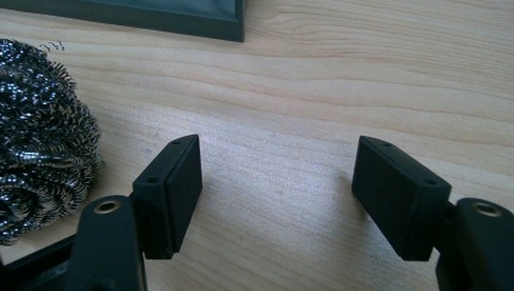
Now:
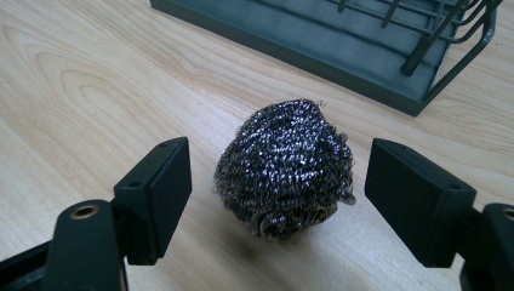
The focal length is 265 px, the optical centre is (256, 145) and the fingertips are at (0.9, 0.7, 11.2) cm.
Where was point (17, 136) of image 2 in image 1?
out of view
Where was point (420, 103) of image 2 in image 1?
[235, 22]
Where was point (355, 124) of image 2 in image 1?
[167, 68]
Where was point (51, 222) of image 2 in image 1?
out of view
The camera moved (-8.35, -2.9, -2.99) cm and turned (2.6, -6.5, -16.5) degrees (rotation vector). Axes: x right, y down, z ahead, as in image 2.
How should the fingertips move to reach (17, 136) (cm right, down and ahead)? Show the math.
In image 1: out of view, so can't triangulate
Estimated depth: about 15.6 cm
Right of the camera = (x - centre x) * depth / focal length = (17 - 256) * 15.6 / 265 = -14.1 cm
Down from the camera = (y - centre y) * depth / focal length = (136 - 145) * 15.6 / 265 = -0.5 cm
Offset = (right, down, depth) - fingertips = (-14.1, -0.5, 15.6) - (0.9, 0.7, 11.2) = (-15.0, -1.2, 4.4) cm
Between the fingers? no
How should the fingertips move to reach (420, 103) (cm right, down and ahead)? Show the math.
In image 1: (235, 22)
Lens distortion: small
With the camera's turn undone = (235, 22) rotated by (-2.6, 6.5, 16.5) degrees = (298, 39)
Disparity in x = 298 - 420 = -122 px
Pixels from centre = 298 - 256 = 42 px
Depth = (focal length * move right - pixels from centre * move ahead) / disparity = (265 * (-8.35) - 42 * (-2.99)) / (-122) = (-2212.75 - (-125.58)) / (-122) = -2087.17 / (-122) = 17.1 cm
Right of the camera = (x - centre x) * depth / focal length = (420 - 256) * 17.1 / 265 = 10.6 cm
Down from the camera = (y - centre y) * depth / focal length = (103 - 145) * 17.1 / 265 = -2.7 cm
Offset = (right, down, depth) - fingertips = (10.6, -2.7, 17.1) - (0.9, 0.7, 11.2) = (9.7, -3.4, 5.9) cm
Between the fingers? no
